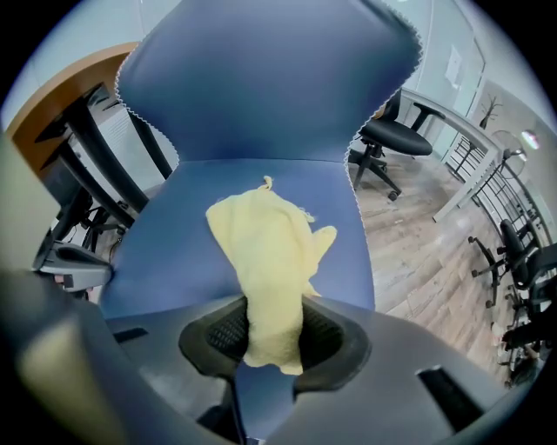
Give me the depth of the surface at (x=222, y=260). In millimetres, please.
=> 138 mm
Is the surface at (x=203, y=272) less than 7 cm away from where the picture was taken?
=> no
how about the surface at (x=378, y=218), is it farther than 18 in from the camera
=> yes
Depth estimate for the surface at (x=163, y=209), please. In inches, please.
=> 7.1 in
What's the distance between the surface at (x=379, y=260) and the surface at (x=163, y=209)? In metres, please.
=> 0.797 m
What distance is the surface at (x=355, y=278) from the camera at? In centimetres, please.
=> 12.2 cm
